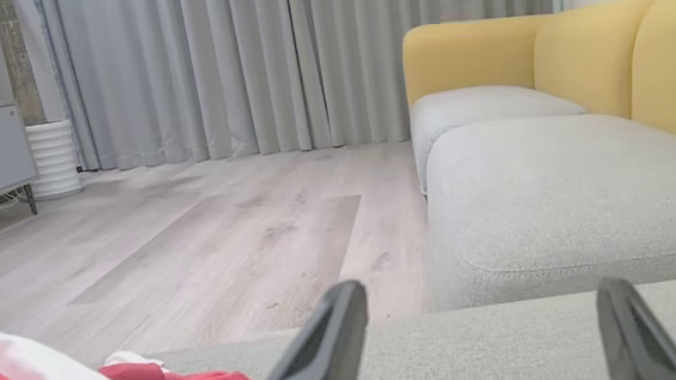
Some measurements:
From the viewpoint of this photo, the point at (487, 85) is 2851 millimetres away.
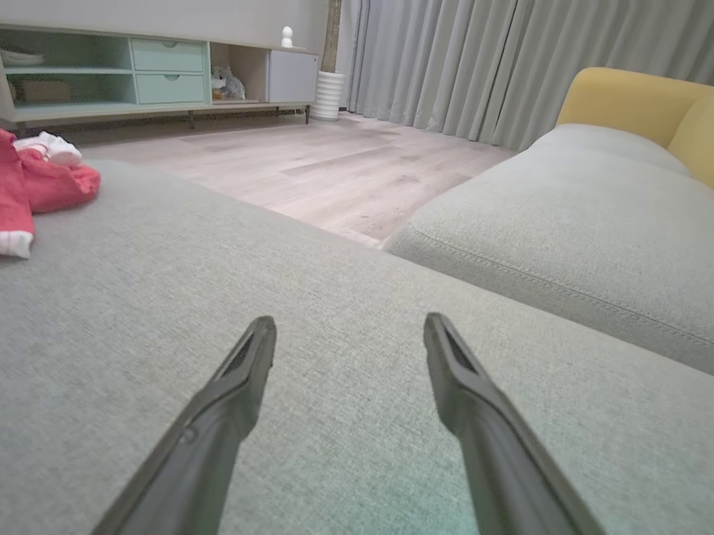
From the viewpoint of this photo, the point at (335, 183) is 1735 millimetres away.
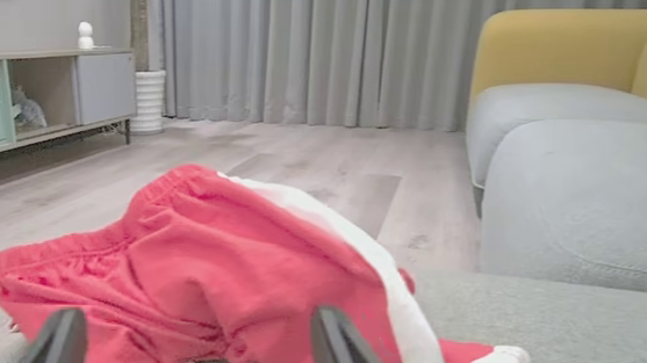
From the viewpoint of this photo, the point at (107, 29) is 3371 millimetres away.
